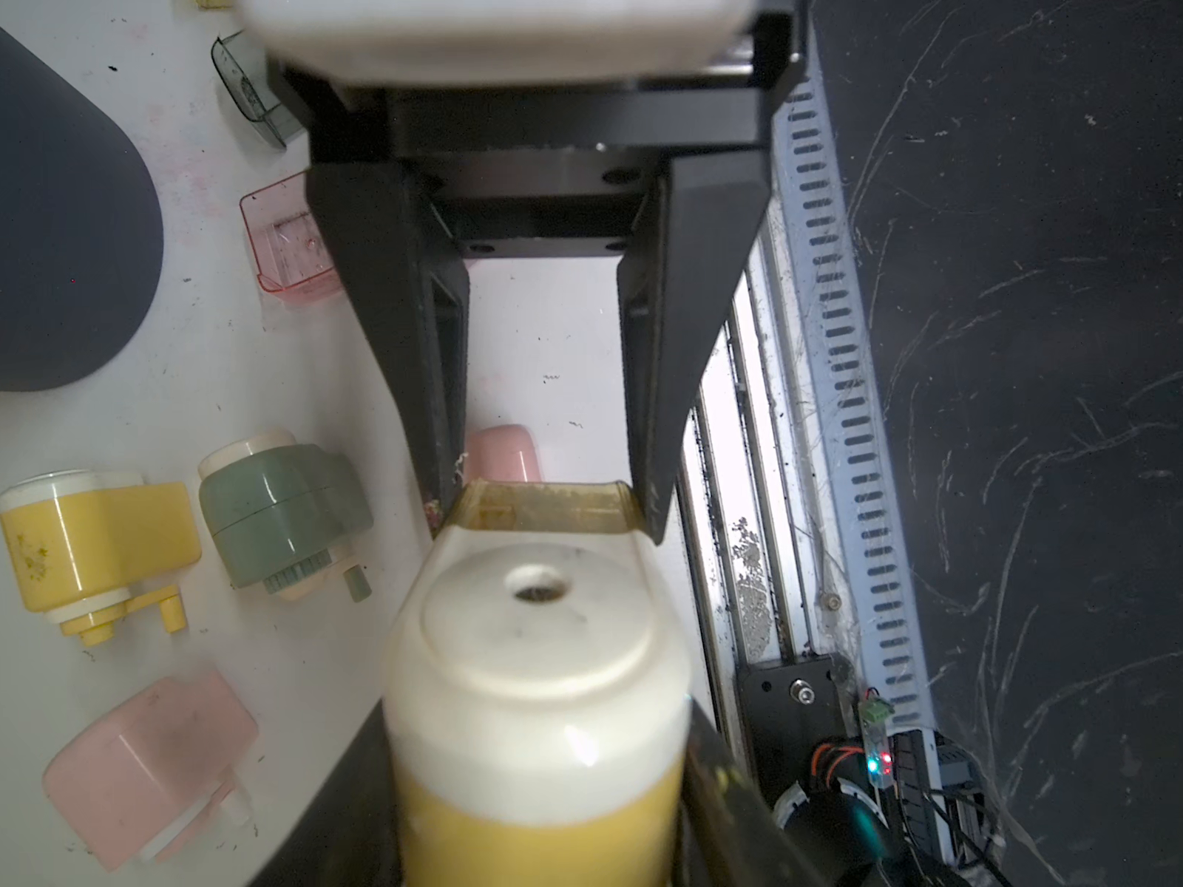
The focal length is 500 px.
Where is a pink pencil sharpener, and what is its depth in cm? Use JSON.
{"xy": [137, 783], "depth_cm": 25.2}
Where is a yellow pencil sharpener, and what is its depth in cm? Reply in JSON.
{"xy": [98, 531], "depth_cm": 26.0}
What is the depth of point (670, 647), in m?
0.07
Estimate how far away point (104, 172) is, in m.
0.29
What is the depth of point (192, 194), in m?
0.33
